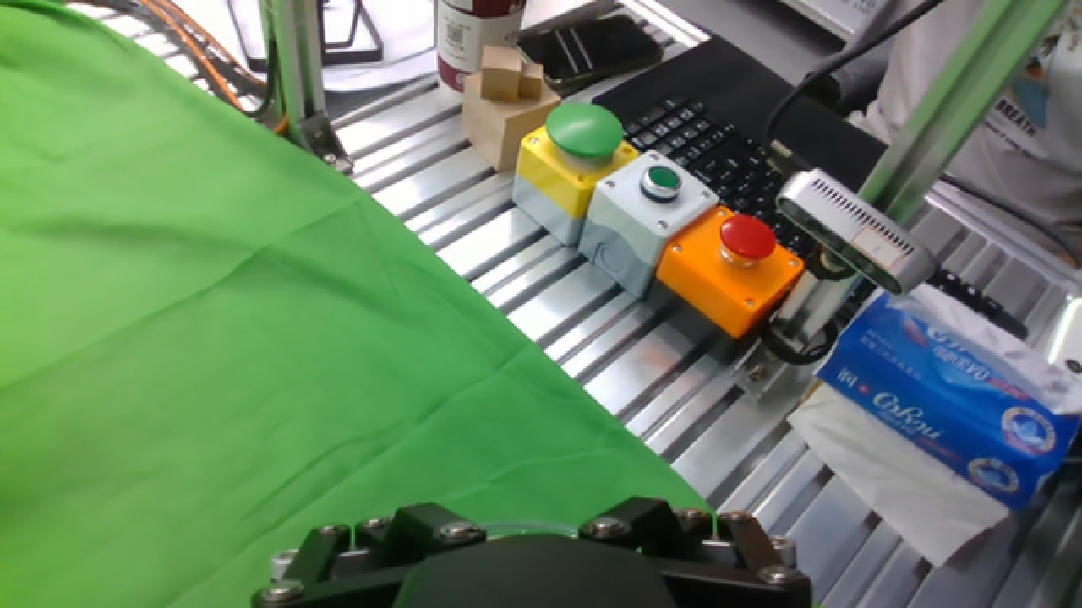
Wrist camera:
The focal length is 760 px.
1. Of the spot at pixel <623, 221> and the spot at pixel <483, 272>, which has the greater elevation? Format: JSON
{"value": "spot at pixel <623, 221>"}
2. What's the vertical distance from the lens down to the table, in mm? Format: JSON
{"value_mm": 447}
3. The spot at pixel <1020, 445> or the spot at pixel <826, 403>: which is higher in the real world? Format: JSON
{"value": "spot at pixel <1020, 445>"}
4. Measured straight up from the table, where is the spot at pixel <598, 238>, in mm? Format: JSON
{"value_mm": 28}
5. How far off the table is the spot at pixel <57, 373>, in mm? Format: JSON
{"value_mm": 0}
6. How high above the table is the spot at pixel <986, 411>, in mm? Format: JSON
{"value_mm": 90}
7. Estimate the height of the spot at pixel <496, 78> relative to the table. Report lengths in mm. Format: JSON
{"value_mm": 77}
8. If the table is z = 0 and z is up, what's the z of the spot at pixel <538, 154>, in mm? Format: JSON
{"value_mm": 65}
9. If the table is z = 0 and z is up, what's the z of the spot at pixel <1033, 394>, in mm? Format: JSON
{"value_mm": 96}
